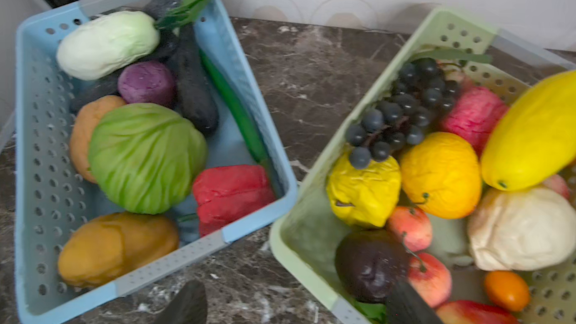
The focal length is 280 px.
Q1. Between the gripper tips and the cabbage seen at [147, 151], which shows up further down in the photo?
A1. The gripper tips.

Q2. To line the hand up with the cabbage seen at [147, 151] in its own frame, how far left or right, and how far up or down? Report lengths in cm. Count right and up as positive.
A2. -11.9, -2.4

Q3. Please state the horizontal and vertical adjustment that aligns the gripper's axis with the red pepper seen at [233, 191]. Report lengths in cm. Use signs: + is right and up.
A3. -5.2, -6.1

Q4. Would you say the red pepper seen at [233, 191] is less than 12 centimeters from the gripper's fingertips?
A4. No.

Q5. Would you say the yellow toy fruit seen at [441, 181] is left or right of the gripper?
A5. right

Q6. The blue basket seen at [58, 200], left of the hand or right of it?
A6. left

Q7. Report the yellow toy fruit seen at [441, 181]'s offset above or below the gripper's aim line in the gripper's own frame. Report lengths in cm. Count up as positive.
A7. -4.7

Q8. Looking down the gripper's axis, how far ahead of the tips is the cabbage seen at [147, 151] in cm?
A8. 14.0

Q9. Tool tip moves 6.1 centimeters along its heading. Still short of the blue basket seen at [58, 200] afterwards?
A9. Yes.

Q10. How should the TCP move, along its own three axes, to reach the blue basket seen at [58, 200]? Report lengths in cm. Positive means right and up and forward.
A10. -21.4, -7.4, 14.6

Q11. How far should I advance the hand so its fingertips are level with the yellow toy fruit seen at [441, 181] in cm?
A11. 13.2

